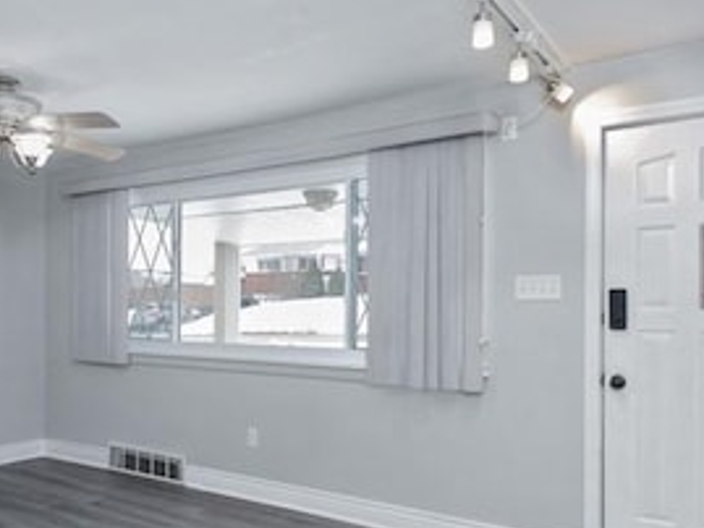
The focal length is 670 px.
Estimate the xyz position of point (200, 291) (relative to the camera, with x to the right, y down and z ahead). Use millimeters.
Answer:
(-1158, 217, 4876)

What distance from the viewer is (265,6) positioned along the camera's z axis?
2.67m

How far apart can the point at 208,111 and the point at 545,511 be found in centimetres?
291

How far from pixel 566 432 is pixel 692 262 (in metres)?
0.97

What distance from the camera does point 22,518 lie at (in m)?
3.73

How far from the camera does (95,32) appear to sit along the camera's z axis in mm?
2821

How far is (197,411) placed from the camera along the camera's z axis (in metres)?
4.56

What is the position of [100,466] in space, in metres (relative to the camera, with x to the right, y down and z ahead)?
(-1.98, 1.59, 4.95)

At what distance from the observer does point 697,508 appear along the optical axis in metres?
3.11

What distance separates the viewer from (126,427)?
16.0 feet

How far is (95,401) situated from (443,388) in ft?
9.64

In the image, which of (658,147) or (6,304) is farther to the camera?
(6,304)

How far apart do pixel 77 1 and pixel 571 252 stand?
97.5 inches

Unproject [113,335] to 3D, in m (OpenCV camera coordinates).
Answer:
(-1.85, 0.56, 4.94)

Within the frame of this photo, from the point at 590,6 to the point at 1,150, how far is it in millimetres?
2756

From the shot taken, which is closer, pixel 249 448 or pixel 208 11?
pixel 208 11

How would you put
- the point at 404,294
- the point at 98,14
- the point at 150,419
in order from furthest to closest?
the point at 150,419 > the point at 404,294 > the point at 98,14

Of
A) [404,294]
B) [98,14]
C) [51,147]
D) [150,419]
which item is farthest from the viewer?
[150,419]

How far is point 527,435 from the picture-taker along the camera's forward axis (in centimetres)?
343

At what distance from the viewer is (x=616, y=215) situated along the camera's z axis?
3.36 m

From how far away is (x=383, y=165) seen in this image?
3914mm

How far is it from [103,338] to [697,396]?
3922 mm

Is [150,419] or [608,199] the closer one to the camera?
[608,199]
